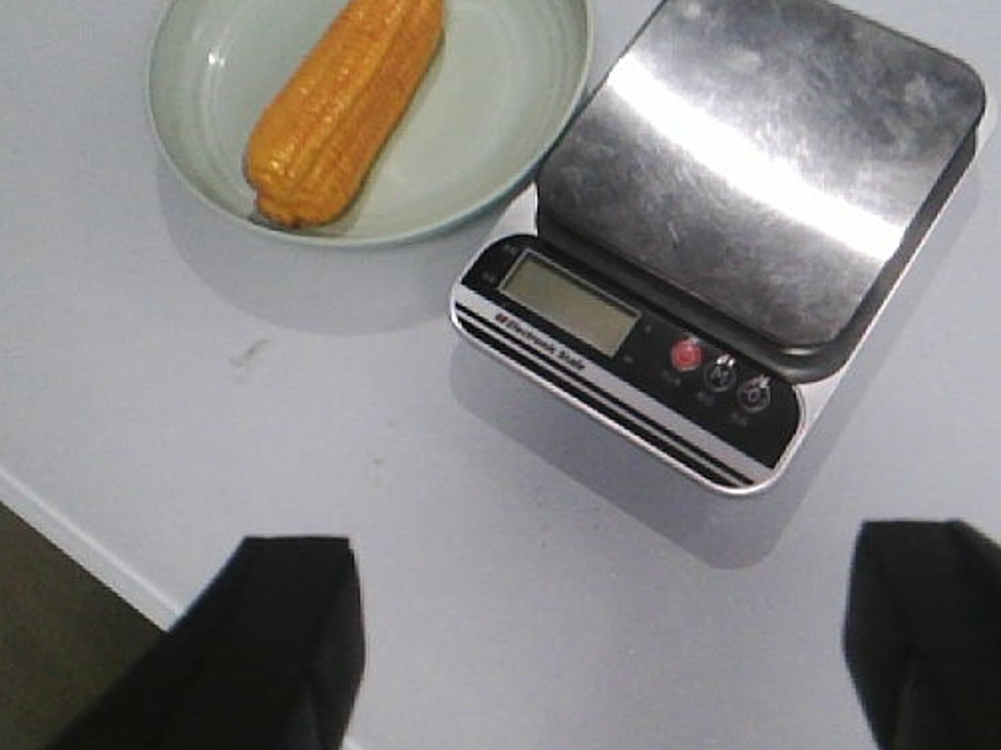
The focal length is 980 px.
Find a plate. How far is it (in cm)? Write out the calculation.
Pixel: (500, 90)
Edges: (150, 63), (588, 63)
Span in the image = 588 - 150 = 438 px
Physical span ≈ 19.6 cm
Depth = focal length · physical span / span in the image = 980 · 19.6 / 438 = 43.9 cm
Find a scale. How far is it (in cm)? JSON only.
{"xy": [691, 273], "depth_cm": 36.2}
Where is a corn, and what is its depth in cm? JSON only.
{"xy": [315, 144], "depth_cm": 39.0}
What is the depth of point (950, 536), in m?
0.11
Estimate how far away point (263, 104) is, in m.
0.45
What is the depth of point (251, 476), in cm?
38.6
